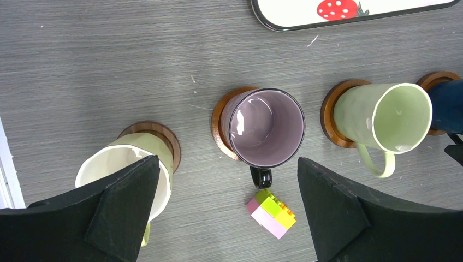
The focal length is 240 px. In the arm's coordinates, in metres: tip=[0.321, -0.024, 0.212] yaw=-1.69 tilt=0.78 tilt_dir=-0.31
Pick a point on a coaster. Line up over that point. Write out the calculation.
Coaster: pixel (336, 137)
Going straight down, the gripper lands at: (204, 129)
Error right in the picture ≈ 0.206 m
Error up in the picture ≈ -0.016 m
Picture right, in the arm's axes = (cos(yaw), sin(yaw)) = (cos(-1.69), sin(-1.69)) = (-0.119, -0.993)
Picture up, in the arm's axes = (-sin(yaw), cos(yaw)) = (0.993, -0.119)
Move = error right * picture right + error up * picture up = 0.206 * (-0.119, -0.993) + (-0.016) * (0.993, -0.119) = (-0.040, -0.203) m
Target = tip + move = (0.321, -0.024) + (-0.040, -0.203) = (0.281, -0.227) m
Distance to move = sqrt((-0.040)^2 + (-0.203)^2) = 0.207 m
Already lined up (within 0.02 m)? 0.207 >= 0.02, so no
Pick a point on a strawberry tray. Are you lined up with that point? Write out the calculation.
Strawberry tray: pixel (285, 16)
Going straight down, the gripper lands at: (204, 129)
Error right in the picture ≈ 0.113 m
Error up in the picture ≈ 0.160 m
Picture right, in the arm's axes = (cos(yaw), sin(yaw)) = (cos(-1.69), sin(-1.69)) = (-0.119, -0.993)
Picture up, in the arm's axes = (-sin(yaw), cos(yaw)) = (0.993, -0.119)
Move = error right * picture right + error up * picture up = 0.113 * (-0.119, -0.993) + 0.160 * (0.993, -0.119) = (0.145, -0.131) m
Target = tip + move = (0.321, -0.024) + (0.145, -0.131) = (0.466, -0.155) m
Distance to move = sqrt(0.145^2 + (-0.131)^2) = 0.195 m
Lined up (within 0.02 m)? 0.195 >= 0.02, so no
